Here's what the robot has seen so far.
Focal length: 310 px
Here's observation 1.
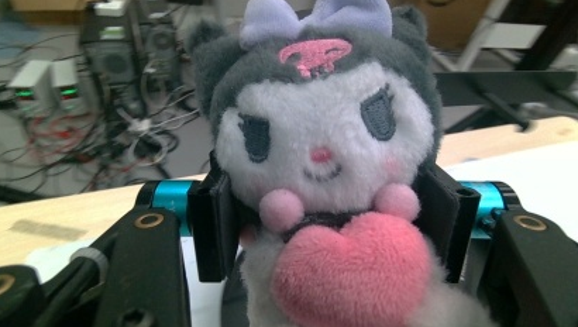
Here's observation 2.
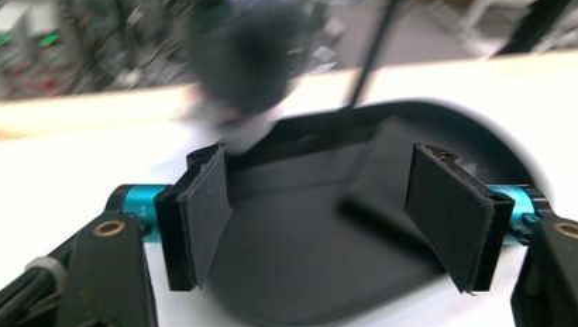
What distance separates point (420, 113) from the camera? roughly 306 millimeters
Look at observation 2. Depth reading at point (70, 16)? roughly 1094 millimeters
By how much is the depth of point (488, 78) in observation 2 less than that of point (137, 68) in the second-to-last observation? 824 millimeters
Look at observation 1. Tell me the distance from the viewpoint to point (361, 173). roughly 77 millimeters
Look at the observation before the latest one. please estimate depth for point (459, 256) roughly 76 millimeters
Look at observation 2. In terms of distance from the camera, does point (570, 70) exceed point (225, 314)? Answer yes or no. yes
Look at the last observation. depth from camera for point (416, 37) roughly 1978 millimeters
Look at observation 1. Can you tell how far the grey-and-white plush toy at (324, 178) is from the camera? roughly 78 millimeters
